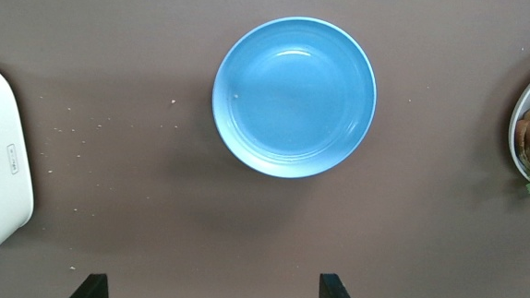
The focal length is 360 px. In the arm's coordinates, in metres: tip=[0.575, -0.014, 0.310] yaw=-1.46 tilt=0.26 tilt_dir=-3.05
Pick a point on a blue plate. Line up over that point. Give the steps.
Blue plate: at (295, 91)
Where the gripper would land: (229, 112)
Error right in the picture: about 0.082 m
Error up in the picture: about 0.023 m
Picture right, in the arm's axes = (cos(yaw), sin(yaw)) = (cos(-1.46), sin(-1.46)) = (0.111, -0.994)
Picture up, in the arm's axes = (-sin(yaw), cos(yaw)) = (0.994, 0.111)
Move = error right * picture right + error up * picture up = 0.082 * (0.111, -0.994) + 0.023 * (0.994, 0.111) = (0.032, -0.079) m
Target = tip + move = (0.575, -0.014) + (0.032, -0.079) = (0.607, -0.093) m
Distance to move = sqrt(0.032^2 + (-0.079)^2) = 0.085 m
Lined up before the move (within 0.02 m)? 0.085 >= 0.02, so no
